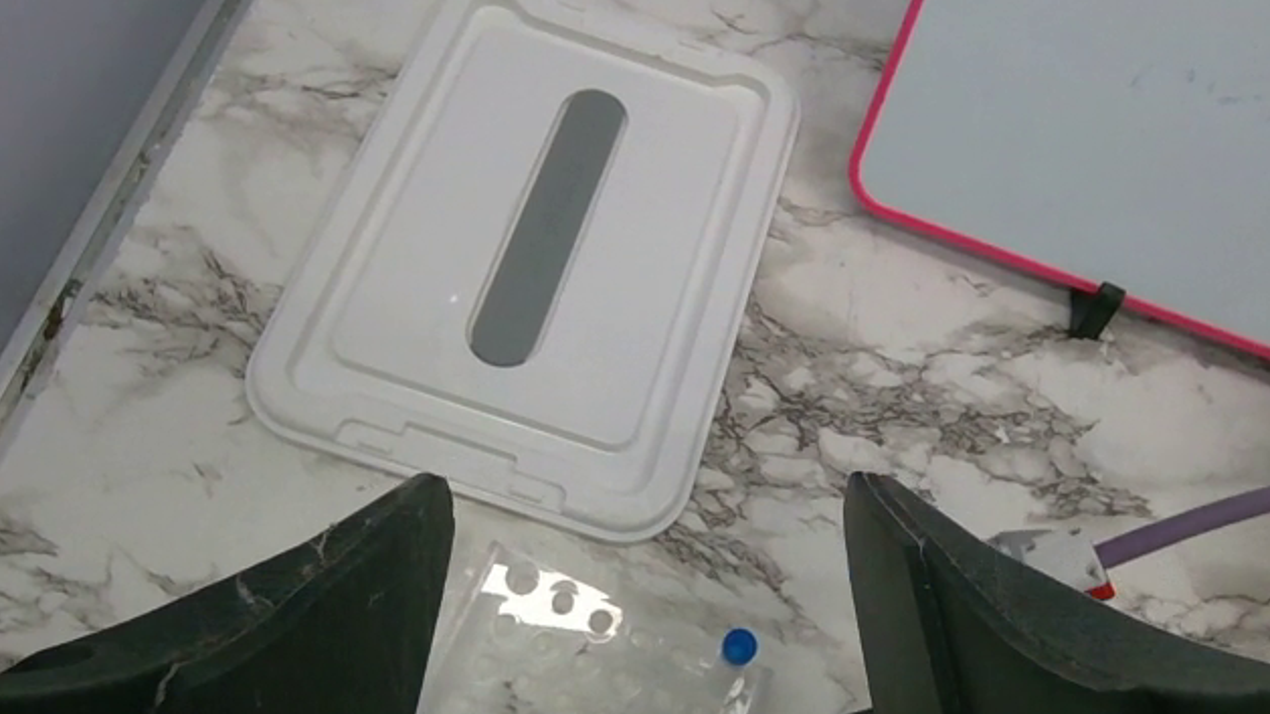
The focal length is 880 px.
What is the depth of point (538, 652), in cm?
39.2
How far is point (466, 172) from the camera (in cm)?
45.4
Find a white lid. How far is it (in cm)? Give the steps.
Position in the image: (528, 282)
Endpoints: (339, 191), (739, 318)
Span in pixels = √((739 - 339)² + (318 - 191)²) = 420 px
Actual span ≈ 21.3 cm
Distance from the camera = focal length × actual span / span in pixels = 880 × 21.3 / 420 = 44.6 cm
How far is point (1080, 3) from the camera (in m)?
0.420
